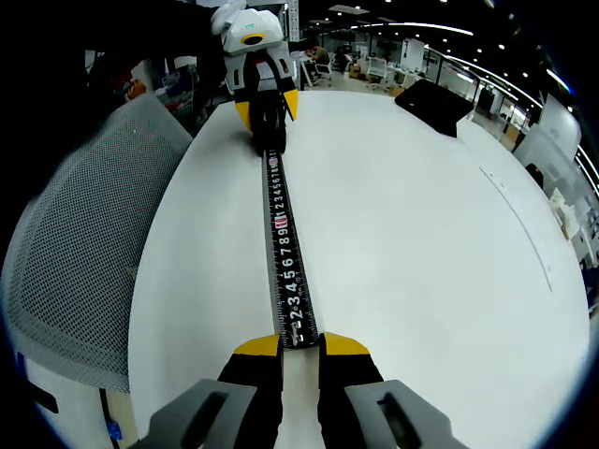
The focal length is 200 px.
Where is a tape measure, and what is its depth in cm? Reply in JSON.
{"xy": [298, 331], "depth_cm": 11.8}
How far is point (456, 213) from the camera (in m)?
0.195
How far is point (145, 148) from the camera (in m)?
0.227
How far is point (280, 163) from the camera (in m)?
0.230
